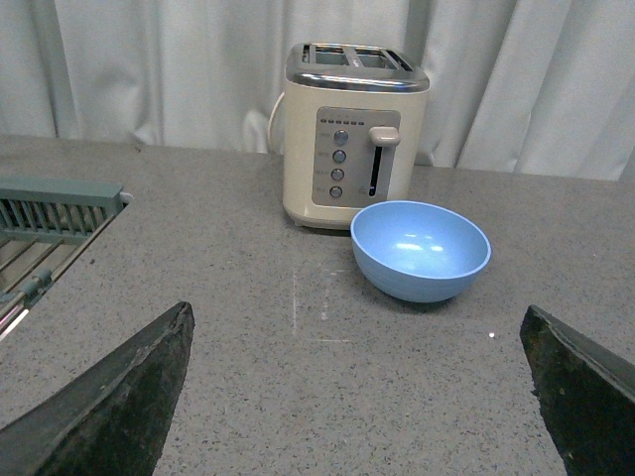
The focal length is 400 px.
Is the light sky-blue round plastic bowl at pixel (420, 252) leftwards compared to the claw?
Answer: no
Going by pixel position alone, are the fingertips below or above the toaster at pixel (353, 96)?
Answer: below
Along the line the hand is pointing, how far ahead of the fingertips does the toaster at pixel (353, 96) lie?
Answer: 0.334 metres
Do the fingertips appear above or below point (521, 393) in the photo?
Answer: above
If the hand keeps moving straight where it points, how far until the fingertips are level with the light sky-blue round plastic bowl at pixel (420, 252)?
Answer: 0.303 metres
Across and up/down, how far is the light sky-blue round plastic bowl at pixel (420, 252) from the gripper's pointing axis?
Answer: right: 0.106 metres / down: 0.165 metres
